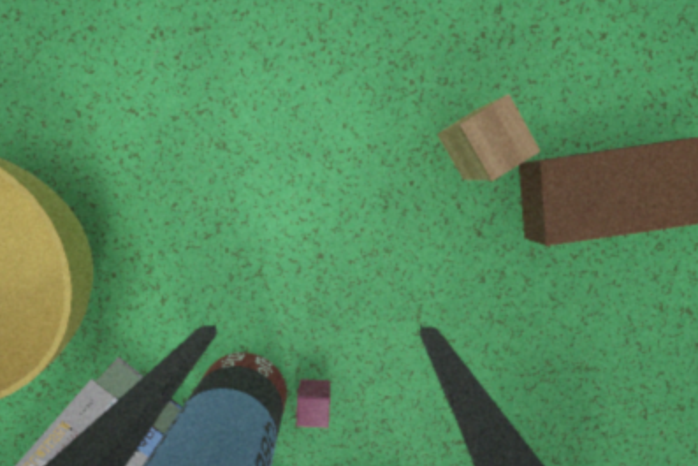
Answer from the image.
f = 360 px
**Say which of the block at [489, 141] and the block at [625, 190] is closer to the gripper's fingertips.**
the block at [489, 141]

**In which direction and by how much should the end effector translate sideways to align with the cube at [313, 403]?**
left by 0.7 cm

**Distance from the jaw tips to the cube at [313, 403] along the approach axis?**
5.7 cm

